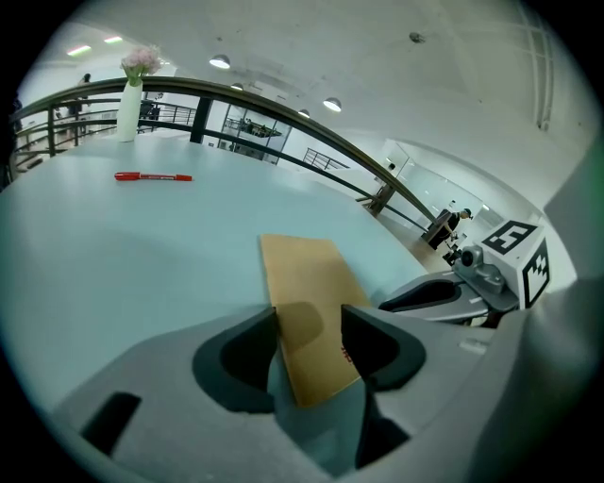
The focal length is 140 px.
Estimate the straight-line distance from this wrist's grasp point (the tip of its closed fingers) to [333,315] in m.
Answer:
0.025

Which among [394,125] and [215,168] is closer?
[215,168]

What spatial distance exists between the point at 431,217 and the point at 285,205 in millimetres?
2268

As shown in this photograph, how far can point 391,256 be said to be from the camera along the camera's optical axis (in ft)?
1.146

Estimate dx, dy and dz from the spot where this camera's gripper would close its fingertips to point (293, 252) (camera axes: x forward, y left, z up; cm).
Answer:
(4.0, 2.3, 3.9)

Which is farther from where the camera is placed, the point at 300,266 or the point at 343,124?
the point at 343,124

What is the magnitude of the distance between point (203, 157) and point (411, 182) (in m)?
5.448

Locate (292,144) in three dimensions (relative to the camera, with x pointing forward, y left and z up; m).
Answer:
(6.150, 0.744, 4.578)

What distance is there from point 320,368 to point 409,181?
5.558 meters

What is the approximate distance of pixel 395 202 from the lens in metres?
4.041

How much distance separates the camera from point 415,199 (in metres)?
1.266

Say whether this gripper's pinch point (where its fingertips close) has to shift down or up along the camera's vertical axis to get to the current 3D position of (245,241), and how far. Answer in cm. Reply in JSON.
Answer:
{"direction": "up", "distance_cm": 5.1}

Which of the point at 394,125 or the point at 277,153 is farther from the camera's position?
the point at 394,125

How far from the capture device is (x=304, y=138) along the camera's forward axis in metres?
5.977

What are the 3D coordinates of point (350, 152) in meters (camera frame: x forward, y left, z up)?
(0.797, -0.272, 0.547)

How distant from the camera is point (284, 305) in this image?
0.112 metres

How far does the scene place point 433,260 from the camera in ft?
2.395

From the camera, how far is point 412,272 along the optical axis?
0.337 meters

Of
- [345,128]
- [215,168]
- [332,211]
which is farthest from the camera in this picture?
[345,128]

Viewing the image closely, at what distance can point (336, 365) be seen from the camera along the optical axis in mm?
92

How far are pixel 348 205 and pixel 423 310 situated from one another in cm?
52.1

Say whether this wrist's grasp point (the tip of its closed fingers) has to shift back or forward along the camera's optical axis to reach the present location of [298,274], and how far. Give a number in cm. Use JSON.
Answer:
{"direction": "forward", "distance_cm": 2.5}

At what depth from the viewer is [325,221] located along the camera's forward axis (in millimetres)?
326

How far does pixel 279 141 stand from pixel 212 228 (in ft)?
25.201

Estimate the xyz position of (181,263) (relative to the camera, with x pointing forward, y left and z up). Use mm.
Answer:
(105, 116, -23)

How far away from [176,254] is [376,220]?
672 millimetres

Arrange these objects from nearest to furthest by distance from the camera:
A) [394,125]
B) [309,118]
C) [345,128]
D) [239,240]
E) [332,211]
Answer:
[239,240] < [332,211] < [309,118] < [394,125] < [345,128]
